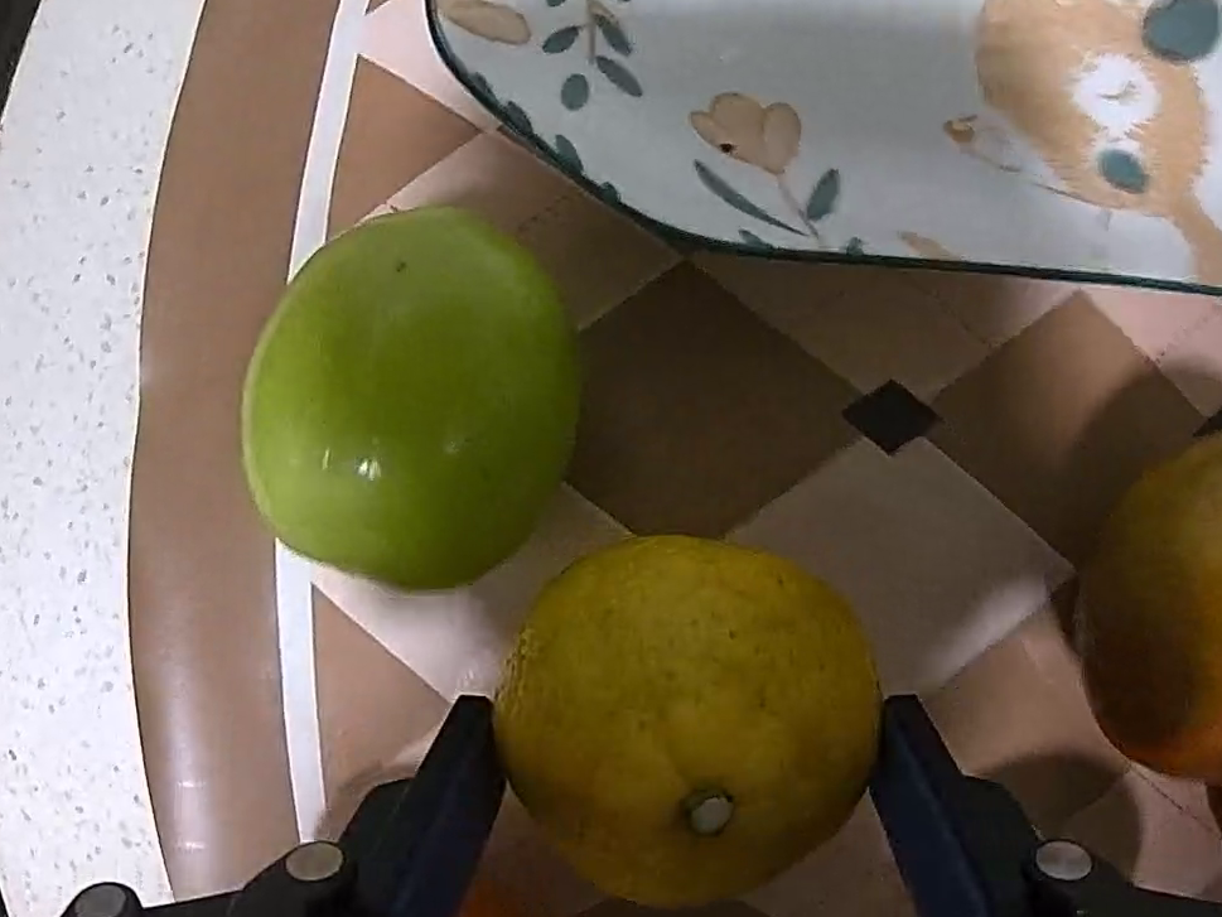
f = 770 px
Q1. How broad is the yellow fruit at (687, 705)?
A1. 5.2cm

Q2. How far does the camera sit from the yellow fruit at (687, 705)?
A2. 9.0cm

